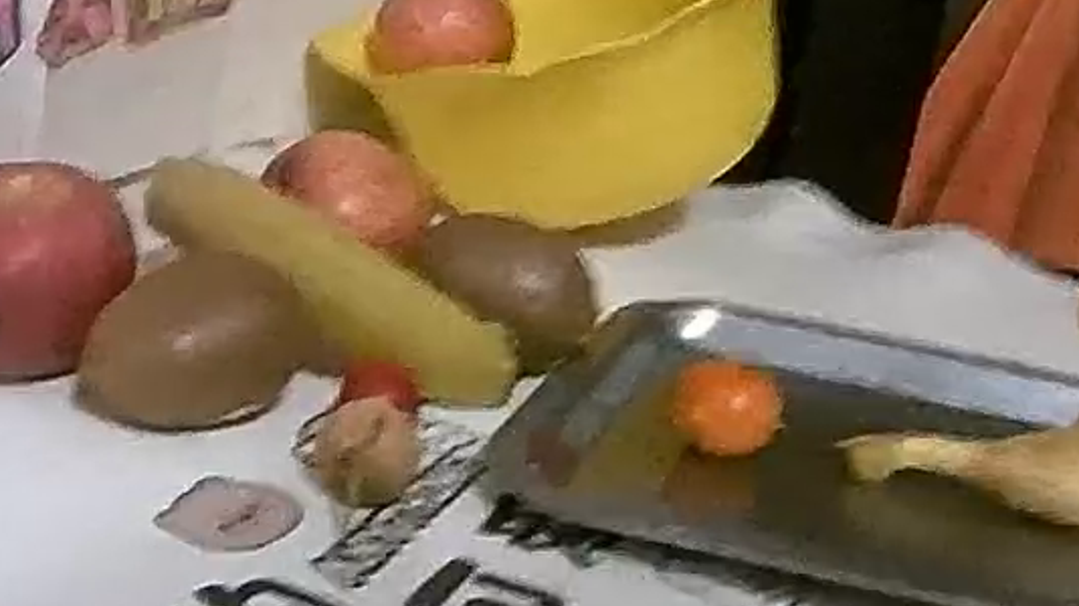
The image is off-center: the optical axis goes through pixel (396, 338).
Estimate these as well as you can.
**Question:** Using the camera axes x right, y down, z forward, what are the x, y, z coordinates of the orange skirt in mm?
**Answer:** [460, -165, 1035]

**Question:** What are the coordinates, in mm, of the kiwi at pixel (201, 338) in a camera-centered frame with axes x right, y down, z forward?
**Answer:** [-54, -6, 409]

